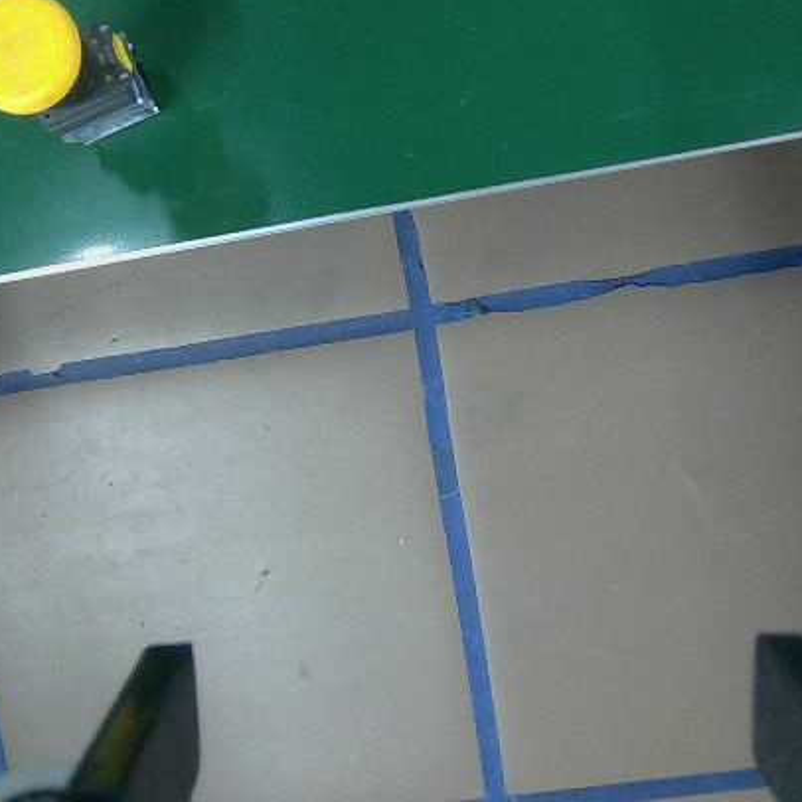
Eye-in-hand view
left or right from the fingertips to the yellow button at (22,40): Left
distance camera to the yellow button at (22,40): 289 millimeters
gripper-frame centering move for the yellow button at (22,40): 131 millimeters to the left, then 133 millimeters up
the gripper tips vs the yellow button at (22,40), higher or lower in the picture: Lower
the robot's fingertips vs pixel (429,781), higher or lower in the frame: Higher
